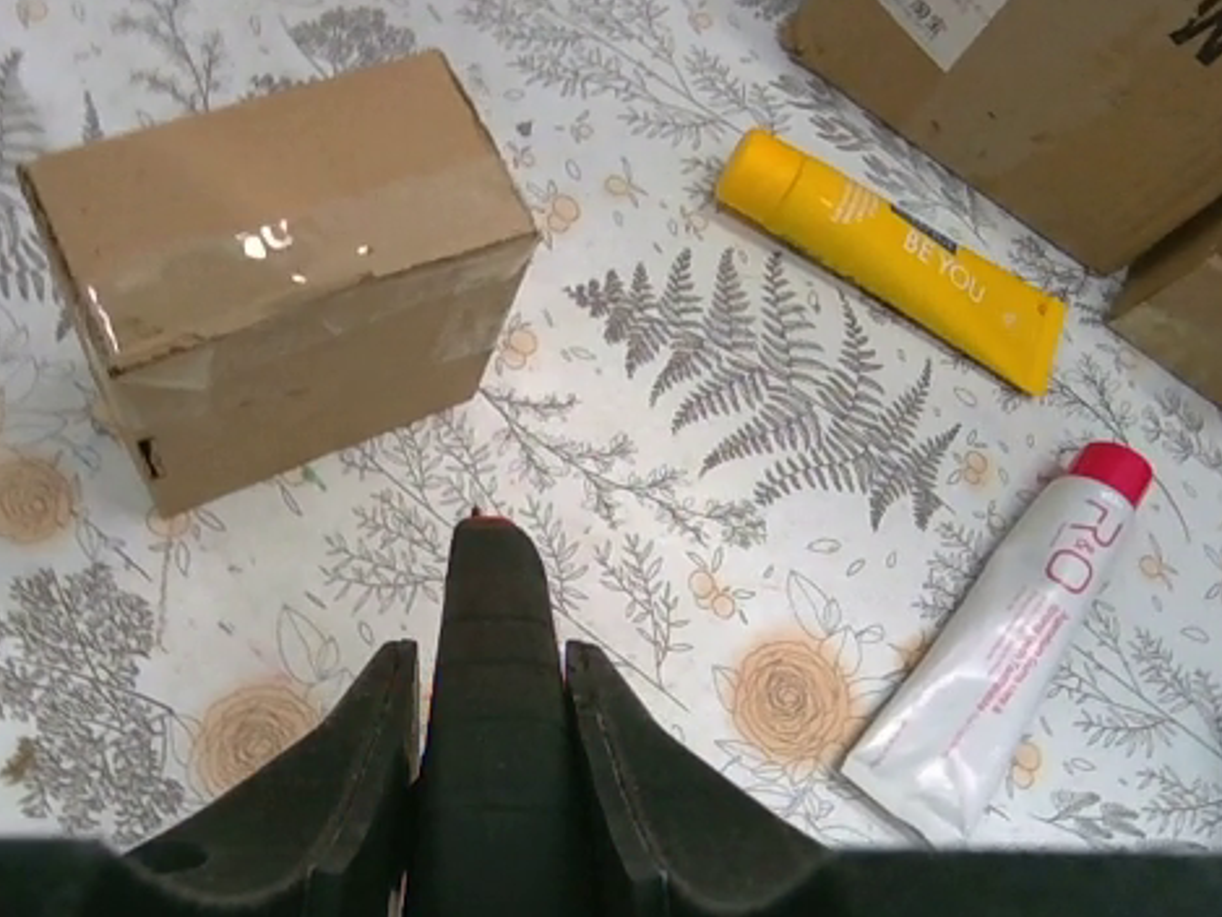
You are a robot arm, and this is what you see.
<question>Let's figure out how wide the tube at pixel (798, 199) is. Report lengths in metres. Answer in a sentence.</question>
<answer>The breadth of the tube at pixel (798, 199) is about 0.030 m.</answer>
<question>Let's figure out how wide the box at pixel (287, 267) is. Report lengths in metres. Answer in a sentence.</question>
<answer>The breadth of the box at pixel (287, 267) is about 0.110 m.</answer>
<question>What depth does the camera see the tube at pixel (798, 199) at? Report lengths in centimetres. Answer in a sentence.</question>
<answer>The tube at pixel (798, 199) lies at roughly 37.2 cm from the camera.</answer>
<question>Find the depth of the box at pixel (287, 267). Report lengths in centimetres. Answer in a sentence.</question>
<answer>The box at pixel (287, 267) has a depth from the camera of 23.8 cm.</answer>
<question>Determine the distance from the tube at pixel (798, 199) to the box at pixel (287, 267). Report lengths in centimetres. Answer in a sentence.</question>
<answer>The tube at pixel (798, 199) and the box at pixel (287, 267) sit about 21.5 cm from each other.</answer>
